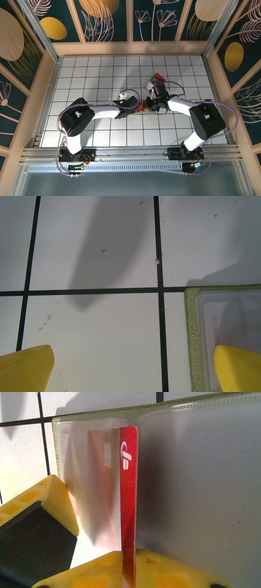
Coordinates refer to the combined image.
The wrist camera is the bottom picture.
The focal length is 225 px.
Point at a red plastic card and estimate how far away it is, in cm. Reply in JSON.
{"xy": [128, 482], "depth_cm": 8.1}
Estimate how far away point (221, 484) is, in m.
0.094
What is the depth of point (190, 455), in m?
0.101
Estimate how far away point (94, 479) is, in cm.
14.0
